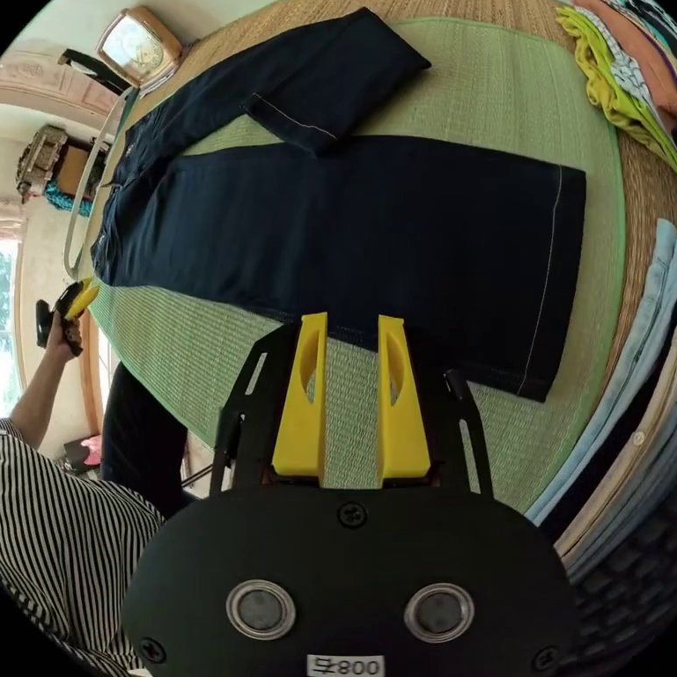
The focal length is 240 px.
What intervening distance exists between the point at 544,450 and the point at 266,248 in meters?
0.311

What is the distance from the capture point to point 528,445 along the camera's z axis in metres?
0.150

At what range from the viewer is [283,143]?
0.212m

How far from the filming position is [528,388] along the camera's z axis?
0.146m

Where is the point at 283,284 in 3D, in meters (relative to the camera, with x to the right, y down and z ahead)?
(-0.051, -0.049, 0.220)

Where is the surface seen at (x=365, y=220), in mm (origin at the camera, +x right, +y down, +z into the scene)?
(21, -96, 184)

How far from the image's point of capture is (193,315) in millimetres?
284

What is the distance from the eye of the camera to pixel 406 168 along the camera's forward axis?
0.166 m

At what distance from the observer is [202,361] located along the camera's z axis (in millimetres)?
281

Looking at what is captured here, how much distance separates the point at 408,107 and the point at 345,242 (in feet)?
0.493

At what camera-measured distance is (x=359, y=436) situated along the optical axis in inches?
7.98

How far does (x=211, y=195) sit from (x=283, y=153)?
0.114 meters

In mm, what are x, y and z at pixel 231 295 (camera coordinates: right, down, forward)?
(-116, -45, 250)

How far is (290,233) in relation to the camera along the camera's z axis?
8.38 inches

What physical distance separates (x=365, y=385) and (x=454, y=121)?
245 mm

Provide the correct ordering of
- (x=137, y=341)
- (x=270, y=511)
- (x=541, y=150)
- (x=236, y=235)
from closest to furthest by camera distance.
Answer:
(x=270, y=511)
(x=541, y=150)
(x=236, y=235)
(x=137, y=341)

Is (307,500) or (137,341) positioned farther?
(137,341)

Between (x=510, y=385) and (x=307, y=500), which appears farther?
(x=510, y=385)

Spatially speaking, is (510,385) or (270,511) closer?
(270,511)

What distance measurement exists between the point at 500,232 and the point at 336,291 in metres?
0.138

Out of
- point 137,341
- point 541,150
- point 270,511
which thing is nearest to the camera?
point 270,511

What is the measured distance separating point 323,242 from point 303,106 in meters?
0.176

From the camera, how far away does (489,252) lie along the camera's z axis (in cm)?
14.9
